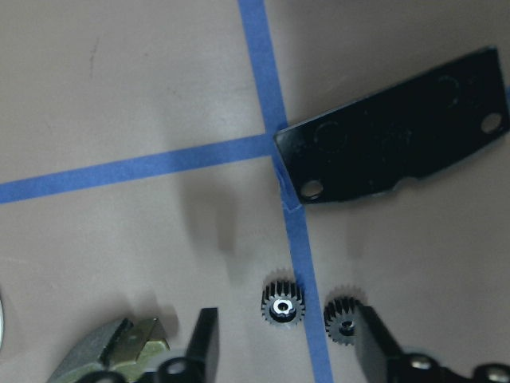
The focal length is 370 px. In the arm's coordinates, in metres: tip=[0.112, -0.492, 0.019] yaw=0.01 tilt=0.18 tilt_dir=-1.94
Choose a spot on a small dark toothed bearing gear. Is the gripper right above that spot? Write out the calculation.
Small dark toothed bearing gear: at (282, 306)
Spot straight below the gripper: (285, 300)
Gap right in the picture ≈ -0.001 m
Gap up in the picture ≈ -0.006 m
Picture right, in the arm's axes = (cos(yaw), sin(yaw)) = (cos(0.01), sin(0.01)) = (1.000, 0.010)
Picture up, in the arm's axes = (-sin(yaw), cos(yaw)) = (-0.010, 1.000)
Move = gap right × picture right + gap up × picture up = -0.001 × (1.000, 0.010) + (-0.006) × (-0.010, 1.000) = (-0.001, -0.006) m
New position = tip + move = (0.112, -0.492) + (-0.001, -0.006) = (0.111, -0.498) m
Distance to move = √((-0.001)² + (-0.006)²) = 0.006 m
Lined up (within 0.02 m)? 0.006 < 0.02, so yes
